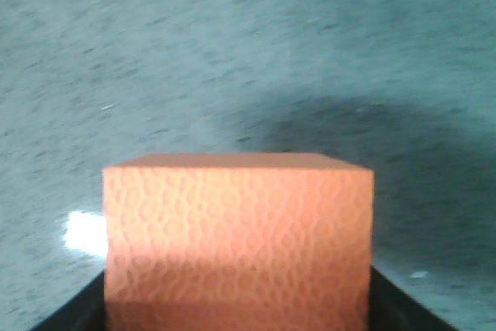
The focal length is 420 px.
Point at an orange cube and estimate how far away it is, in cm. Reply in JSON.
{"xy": [238, 271], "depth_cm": 9.3}
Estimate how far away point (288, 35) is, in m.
0.216
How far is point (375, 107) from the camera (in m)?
0.211
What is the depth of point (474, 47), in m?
0.204
